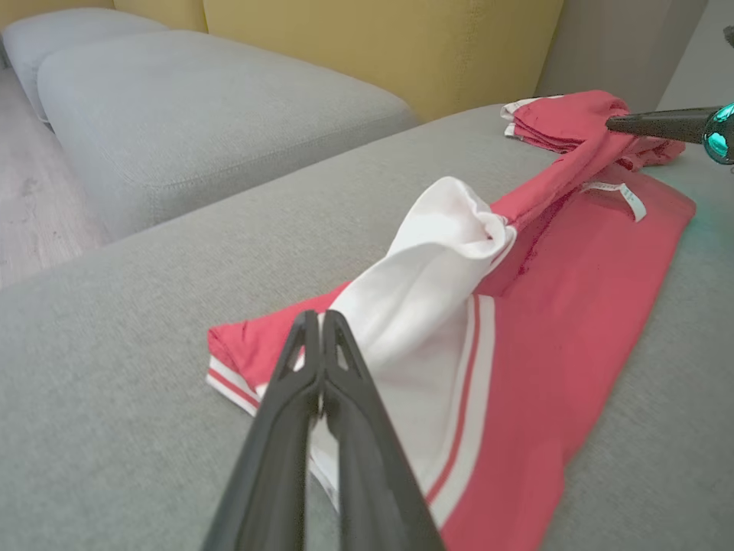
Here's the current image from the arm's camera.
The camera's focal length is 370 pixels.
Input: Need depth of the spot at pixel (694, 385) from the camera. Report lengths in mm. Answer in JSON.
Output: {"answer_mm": 237}
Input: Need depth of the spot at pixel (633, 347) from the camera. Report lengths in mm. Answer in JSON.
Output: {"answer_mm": 254}
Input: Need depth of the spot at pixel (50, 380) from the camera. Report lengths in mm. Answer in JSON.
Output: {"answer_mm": 196}
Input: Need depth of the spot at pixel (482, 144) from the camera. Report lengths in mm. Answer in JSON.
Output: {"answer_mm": 476}
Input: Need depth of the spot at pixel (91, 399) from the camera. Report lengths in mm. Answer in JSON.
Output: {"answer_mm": 189}
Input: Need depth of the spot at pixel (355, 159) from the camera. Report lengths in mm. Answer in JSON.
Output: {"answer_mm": 441}
